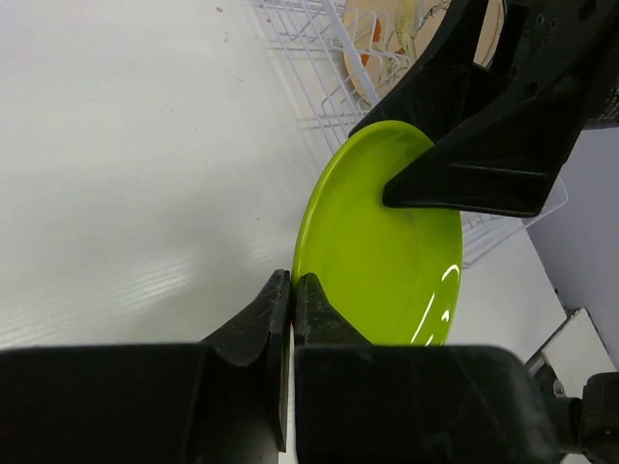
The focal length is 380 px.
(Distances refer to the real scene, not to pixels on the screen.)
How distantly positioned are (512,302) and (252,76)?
0.483 metres

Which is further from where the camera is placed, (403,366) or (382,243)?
(382,243)

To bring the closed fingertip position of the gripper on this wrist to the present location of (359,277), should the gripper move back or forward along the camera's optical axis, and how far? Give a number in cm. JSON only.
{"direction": "forward", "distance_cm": 3.5}

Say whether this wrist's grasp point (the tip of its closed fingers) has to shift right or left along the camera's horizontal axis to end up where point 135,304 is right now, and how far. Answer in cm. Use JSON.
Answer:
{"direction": "left", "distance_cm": 12.6}

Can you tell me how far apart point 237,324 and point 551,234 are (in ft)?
2.462

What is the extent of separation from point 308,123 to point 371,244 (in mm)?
292

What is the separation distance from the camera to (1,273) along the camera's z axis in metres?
0.244

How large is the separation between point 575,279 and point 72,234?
30.36 inches

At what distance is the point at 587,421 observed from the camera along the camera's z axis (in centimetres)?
40.1

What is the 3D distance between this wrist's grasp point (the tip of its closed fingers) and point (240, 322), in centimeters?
5.7

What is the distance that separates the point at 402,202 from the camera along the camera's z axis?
191mm

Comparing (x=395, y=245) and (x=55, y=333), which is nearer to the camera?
(x=395, y=245)

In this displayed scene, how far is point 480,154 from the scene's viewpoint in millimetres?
180

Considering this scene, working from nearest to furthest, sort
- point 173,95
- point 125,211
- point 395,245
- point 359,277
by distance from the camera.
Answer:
1. point 359,277
2. point 395,245
3. point 125,211
4. point 173,95

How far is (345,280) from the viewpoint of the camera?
17.8 cm

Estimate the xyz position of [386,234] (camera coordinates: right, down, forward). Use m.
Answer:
(0.039, -0.002, 0.200)

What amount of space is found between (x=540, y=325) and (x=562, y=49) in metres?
0.554

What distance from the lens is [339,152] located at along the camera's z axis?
162 mm

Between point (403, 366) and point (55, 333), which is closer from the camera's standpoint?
point (403, 366)

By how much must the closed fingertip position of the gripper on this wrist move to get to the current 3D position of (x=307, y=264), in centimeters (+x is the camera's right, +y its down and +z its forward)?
(0.4, -0.5, 0.9)

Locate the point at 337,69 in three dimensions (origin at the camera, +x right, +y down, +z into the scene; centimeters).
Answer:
(3.4, -22.8, 51.1)

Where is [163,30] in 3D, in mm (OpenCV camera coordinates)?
(-149, -208, 375)

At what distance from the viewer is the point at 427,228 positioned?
0.224m

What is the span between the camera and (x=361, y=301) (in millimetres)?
185

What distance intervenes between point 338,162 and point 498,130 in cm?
7.7

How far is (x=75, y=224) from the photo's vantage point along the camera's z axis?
27.7 cm

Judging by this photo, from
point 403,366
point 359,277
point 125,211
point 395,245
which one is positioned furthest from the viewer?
point 125,211
